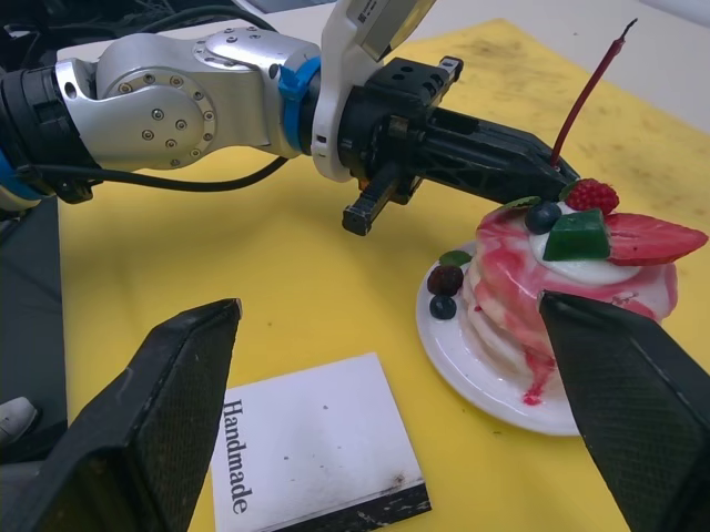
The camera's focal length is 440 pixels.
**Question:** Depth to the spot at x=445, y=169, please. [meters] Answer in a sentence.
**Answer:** Measured from the camera, the spot at x=445, y=169 is 0.200 m away.

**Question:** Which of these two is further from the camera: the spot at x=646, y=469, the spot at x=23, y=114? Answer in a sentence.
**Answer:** When the spot at x=646, y=469 and the spot at x=23, y=114 are compared by camera distance, the farther is the spot at x=23, y=114.

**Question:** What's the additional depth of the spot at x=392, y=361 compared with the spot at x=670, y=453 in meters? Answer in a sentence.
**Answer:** The difference in camera distance, the spot at x=392, y=361 minus the spot at x=670, y=453, is 0.157 m.

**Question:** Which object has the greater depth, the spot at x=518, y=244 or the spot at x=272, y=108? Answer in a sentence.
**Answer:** Of the pair the spot at x=518, y=244 and the spot at x=272, y=108, the one farther out is the spot at x=272, y=108.

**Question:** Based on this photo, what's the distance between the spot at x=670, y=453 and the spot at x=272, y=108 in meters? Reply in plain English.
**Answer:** Straight-line distance, the spot at x=670, y=453 to the spot at x=272, y=108: 0.213 m.

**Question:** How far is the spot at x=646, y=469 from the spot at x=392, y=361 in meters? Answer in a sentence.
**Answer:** The straight-line distance between the spot at x=646, y=469 and the spot at x=392, y=361 is 0.155 m.

